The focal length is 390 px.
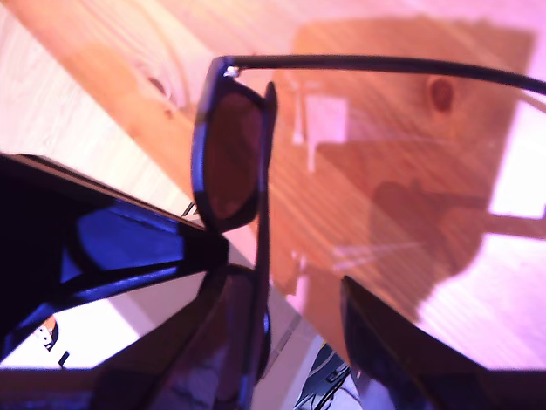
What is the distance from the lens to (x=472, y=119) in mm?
197

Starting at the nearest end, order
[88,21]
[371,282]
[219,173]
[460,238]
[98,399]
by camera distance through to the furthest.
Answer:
[98,399] → [219,173] → [460,238] → [371,282] → [88,21]

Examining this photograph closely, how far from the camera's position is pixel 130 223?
134mm

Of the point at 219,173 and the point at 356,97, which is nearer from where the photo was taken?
the point at 219,173

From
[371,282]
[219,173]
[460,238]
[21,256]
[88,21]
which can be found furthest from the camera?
[88,21]

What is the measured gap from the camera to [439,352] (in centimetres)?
8.4

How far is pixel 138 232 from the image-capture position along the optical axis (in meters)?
0.14

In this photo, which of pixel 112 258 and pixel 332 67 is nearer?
pixel 112 258

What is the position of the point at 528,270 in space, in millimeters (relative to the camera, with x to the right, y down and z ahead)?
(128, 33, 197)

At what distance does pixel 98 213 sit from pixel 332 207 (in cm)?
14.0

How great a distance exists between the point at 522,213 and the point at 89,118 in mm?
1388

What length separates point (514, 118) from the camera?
7.46 inches

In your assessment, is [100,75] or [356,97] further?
[100,75]

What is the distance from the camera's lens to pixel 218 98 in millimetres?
142

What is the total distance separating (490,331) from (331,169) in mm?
122

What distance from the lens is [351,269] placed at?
23.5 centimetres

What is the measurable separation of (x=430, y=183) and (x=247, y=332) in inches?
4.98

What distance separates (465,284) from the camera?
0.21 metres

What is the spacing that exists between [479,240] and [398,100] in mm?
84

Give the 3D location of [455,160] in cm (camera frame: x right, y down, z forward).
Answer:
(9.4, -2.3, 20.3)

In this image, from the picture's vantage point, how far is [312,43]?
0.22 metres

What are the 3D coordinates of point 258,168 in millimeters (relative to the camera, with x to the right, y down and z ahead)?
(-6, -15, 165)
